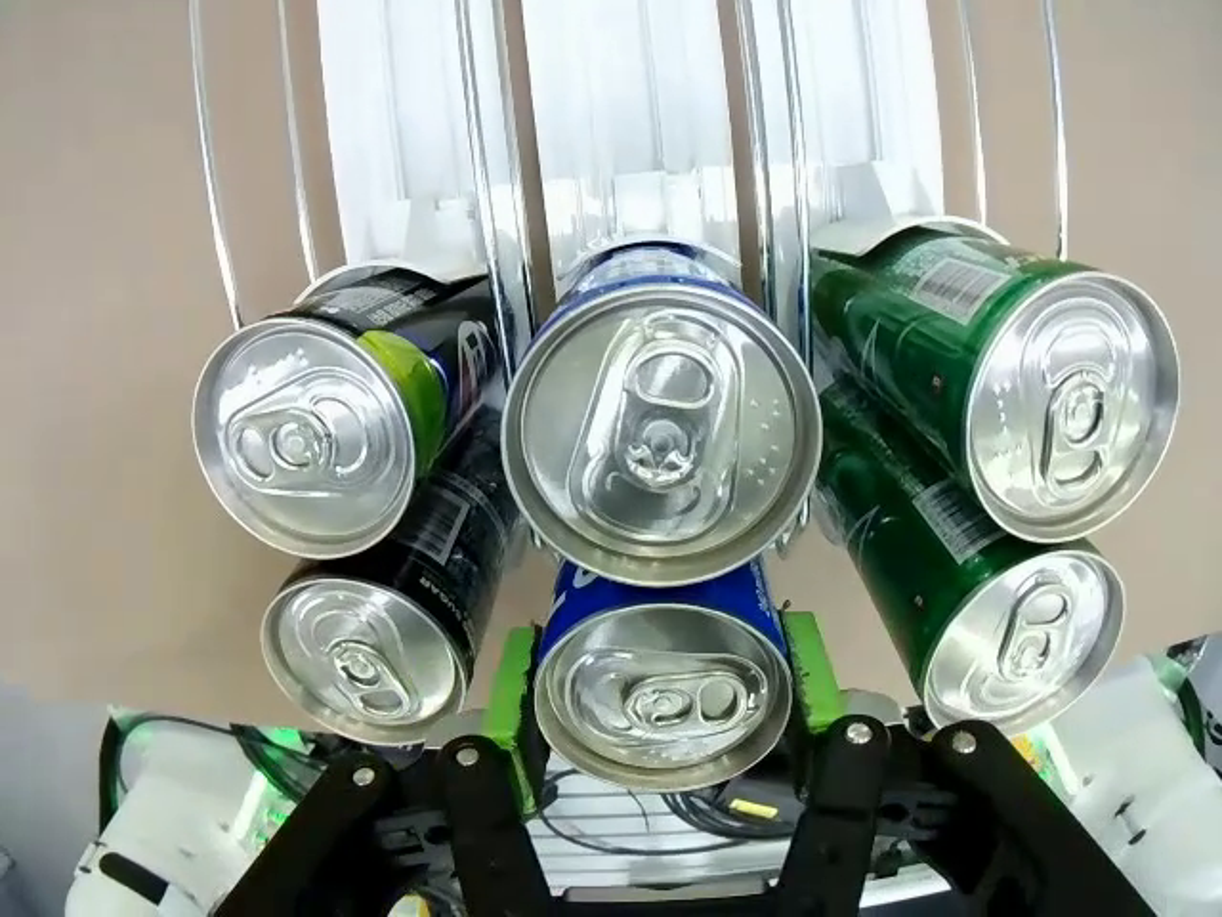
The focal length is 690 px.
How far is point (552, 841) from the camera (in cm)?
56.9
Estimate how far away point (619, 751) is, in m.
0.127
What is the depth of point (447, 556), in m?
0.164
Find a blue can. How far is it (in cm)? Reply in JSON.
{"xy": [663, 686], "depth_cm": 12.1}
